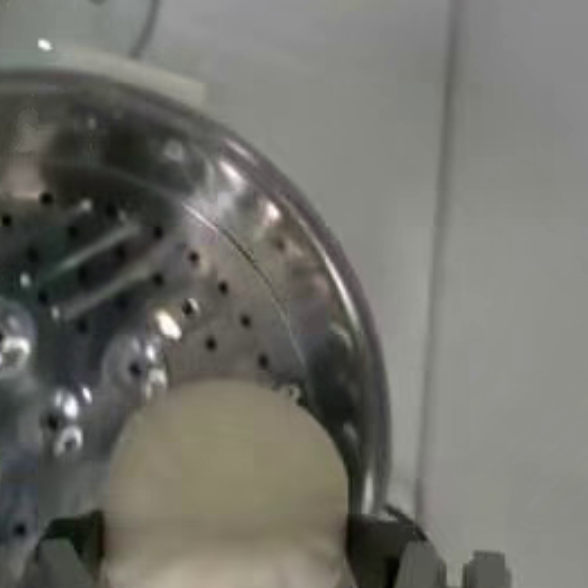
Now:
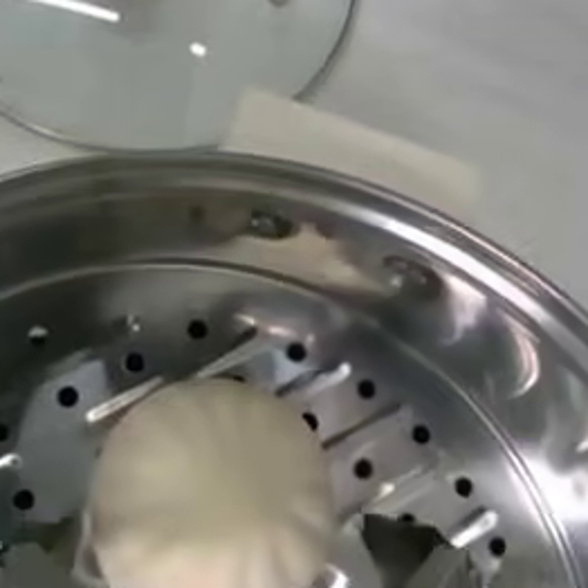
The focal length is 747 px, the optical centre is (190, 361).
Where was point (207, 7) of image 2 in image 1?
[43, 7]
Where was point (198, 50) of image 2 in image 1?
[42, 44]
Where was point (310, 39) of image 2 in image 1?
[124, 29]
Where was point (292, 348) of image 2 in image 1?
[110, 207]
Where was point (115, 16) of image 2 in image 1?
out of view
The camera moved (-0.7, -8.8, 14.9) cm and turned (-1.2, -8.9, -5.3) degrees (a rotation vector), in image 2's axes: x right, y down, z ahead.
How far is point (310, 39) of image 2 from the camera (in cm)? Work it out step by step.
Match in image 1: (124, 29)
Lens distortion: small
Corrected for the turn = (124, 29) rotated by (1.2, 8.9, 5.3) degrees = (272, 10)
Shift in x = 272 - 310 = -38 px
Pixels from centre = 272 - 190 = 82 px
Depth = (focal length * move right - pixels from centre * move ahead) / shift = (747 * (-0.7) - 82 * 14.9) / (-38) = (-522.9 - 1221.8) / (-38) = -1744.7 / (-38) = 45.9 cm
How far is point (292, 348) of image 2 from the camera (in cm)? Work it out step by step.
Match in image 1: (110, 207)
Lens distortion: small
Corrected for the turn = (110, 207) rotated by (1.2, 8.9, 5.3) degrees = (241, 190)
Shift in y = 190 - 348 = -158 px
Pixels from centre = 190 - 361 = -171 px
Depth = (focal length * move down - pixels from centre * move ahead) / shift = (747 * (-8.8) - (-171) * 14.9) / (-158) = (-6573.6 - (-2547.9)) / (-158) = -4025.7 / (-158) = 25.5 cm
